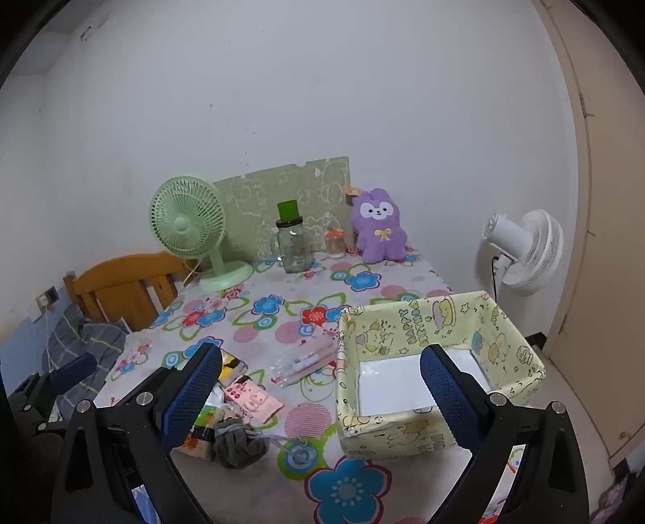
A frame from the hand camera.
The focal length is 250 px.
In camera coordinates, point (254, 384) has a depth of 13 inches.
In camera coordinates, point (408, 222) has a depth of 29 inches.
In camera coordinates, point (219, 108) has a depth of 23 inches.
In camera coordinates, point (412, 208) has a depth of 28 inches.
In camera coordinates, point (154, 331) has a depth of 19 inches.
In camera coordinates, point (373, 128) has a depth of 25 inches.
